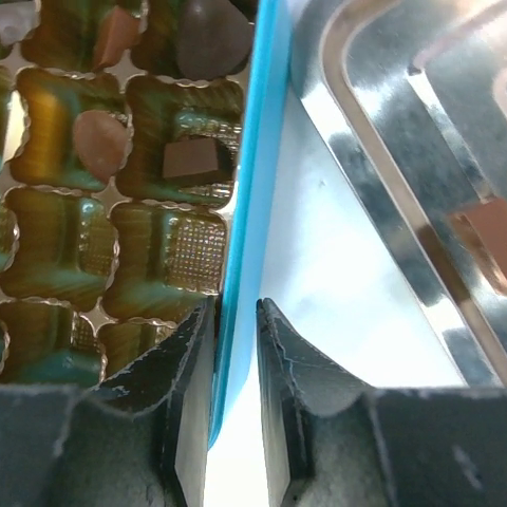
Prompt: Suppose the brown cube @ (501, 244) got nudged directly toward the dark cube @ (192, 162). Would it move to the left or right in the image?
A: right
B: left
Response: B

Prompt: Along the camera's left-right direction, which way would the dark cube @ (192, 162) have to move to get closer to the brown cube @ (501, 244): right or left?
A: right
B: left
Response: A

